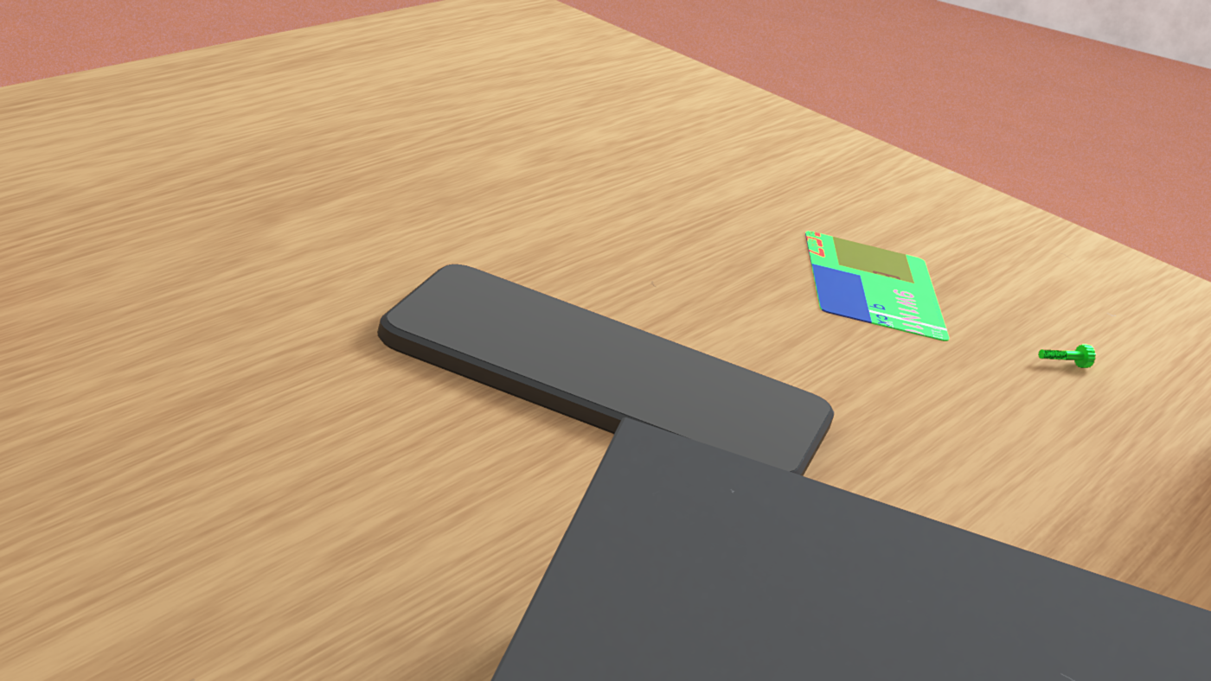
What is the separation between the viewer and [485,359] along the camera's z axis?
2.432 ft

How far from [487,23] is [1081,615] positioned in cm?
61.8

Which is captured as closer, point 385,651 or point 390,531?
point 385,651

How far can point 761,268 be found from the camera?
904mm

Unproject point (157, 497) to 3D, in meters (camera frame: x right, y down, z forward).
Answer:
(-0.127, 0.044, 0.625)

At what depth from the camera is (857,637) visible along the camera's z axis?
526mm

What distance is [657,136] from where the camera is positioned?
102.0 centimetres

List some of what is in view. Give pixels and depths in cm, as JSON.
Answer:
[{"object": "bolt", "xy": [1078, 355], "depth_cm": 89.1}]

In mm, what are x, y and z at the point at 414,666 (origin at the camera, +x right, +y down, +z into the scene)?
(-50, 86, 582)

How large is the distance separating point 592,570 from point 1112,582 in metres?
0.152

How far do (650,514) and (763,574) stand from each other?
0.033 metres

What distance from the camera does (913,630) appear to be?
0.536 metres

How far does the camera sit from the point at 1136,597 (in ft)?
1.910

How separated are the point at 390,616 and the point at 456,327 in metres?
0.176

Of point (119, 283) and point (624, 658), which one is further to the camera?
point (119, 283)

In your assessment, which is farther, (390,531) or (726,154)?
(726,154)

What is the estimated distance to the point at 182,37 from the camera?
294.8cm

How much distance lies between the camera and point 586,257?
2.841 feet
